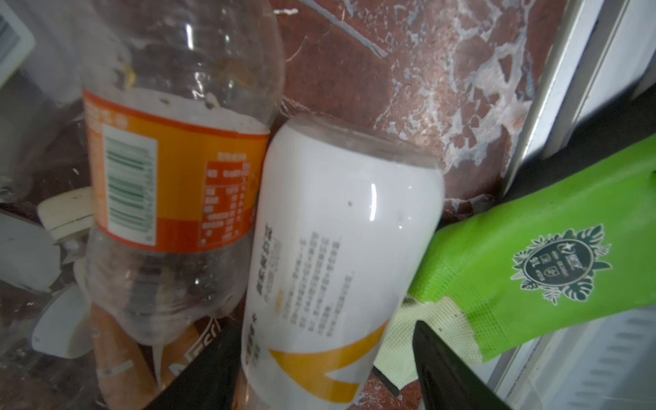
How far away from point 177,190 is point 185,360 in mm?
98

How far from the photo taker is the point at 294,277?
71 millimetres

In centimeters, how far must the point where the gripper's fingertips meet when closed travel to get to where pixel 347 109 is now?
9.7

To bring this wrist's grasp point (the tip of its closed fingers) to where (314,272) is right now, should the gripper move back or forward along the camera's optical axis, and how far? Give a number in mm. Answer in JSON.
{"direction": "back", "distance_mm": 26}

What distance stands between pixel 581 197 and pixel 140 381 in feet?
0.717

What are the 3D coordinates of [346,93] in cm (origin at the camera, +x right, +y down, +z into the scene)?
(0.9, -5.0, 11.2)

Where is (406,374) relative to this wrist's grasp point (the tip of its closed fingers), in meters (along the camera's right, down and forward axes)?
(0.055, 0.057, 0.062)

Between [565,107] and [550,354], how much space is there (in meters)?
0.153

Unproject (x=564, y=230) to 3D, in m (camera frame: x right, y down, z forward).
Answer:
(0.113, 0.012, 0.109)

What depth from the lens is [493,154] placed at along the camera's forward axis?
11.9 centimetres

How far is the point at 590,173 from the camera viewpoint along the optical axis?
0.101 meters

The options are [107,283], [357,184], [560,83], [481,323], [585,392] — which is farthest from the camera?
[585,392]

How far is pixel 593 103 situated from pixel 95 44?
0.633 feet

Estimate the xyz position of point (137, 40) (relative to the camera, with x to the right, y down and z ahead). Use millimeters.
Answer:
(-50, -41, 61)

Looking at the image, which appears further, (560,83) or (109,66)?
(560,83)

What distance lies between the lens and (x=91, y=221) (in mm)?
112

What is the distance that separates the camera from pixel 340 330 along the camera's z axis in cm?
7.5

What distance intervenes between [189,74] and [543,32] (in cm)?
14.2

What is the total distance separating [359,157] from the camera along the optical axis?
6.1 centimetres

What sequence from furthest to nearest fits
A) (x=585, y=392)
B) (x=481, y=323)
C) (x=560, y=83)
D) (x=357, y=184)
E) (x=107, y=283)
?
1. (x=585, y=392)
2. (x=481, y=323)
3. (x=560, y=83)
4. (x=107, y=283)
5. (x=357, y=184)

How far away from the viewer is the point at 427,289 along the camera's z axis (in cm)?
12.1

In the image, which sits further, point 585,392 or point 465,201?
point 585,392

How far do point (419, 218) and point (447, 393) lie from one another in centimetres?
4.9

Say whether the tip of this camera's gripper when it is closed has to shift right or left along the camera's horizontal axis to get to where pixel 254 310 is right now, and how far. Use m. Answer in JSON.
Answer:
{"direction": "left", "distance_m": 0.027}

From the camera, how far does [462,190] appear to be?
0.412 ft

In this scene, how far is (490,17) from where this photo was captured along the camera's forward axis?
9.9cm

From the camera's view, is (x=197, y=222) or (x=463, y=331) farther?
(x=463, y=331)
